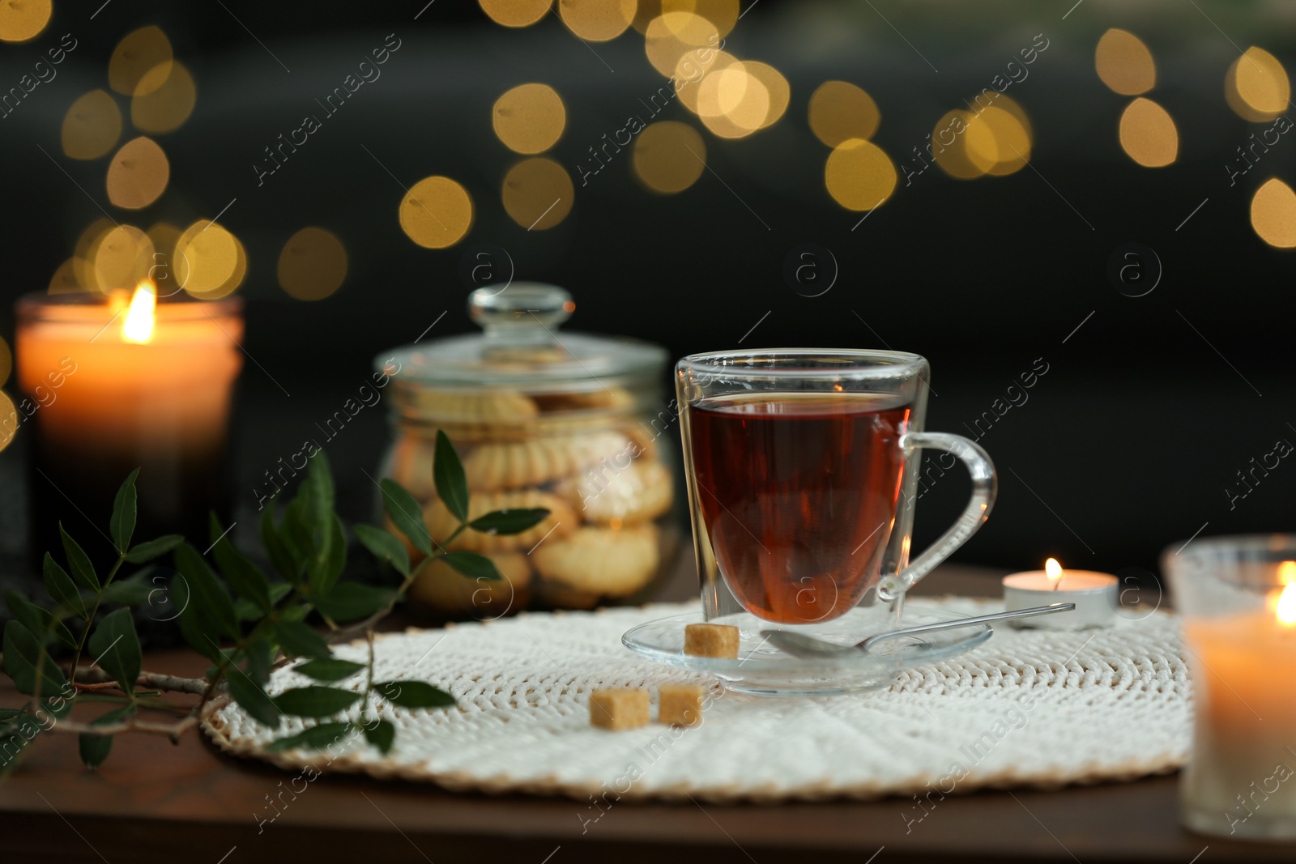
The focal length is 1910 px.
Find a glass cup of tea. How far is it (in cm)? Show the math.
Location: (813, 478)
Endpoints: (684, 359), (917, 579)
Apparent size = √((917 − 684)² + (579 − 359)²) = 320 px
Physical size ≈ 11.9 cm
Distance = focal length × physical size / apparent size = 1910 × 11.9 / 320 = 71.0 cm
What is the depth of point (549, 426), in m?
0.834
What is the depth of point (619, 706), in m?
0.632
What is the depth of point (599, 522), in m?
0.835
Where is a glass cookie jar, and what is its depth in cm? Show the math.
Location: (541, 455)
Endpoints: (473, 291), (603, 602)
Apparent size = √((603 − 473)² + (602 − 291)²) = 337 px
Physical size ≈ 14.8 cm
Distance = focal length × physical size / apparent size = 1910 × 14.8 / 337 = 83.9 cm
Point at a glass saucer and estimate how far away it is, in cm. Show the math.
Location: (810, 673)
Endpoints: (626, 647), (991, 634)
Apparent size = √((991 − 626)² + (647 − 634)²) = 365 px
Physical size ≈ 12.9 cm
Distance = focal length × physical size / apparent size = 1910 × 12.9 / 365 = 67.5 cm
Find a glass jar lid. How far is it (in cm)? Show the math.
Location: (524, 347)
Endpoints: (376, 358), (661, 347)
Apparent size = √((661 − 376)² + (358 − 347)²) = 285 px
Physical size ≈ 12.7 cm
Distance = focal length × physical size / apparent size = 1910 × 12.7 / 285 = 85.1 cm
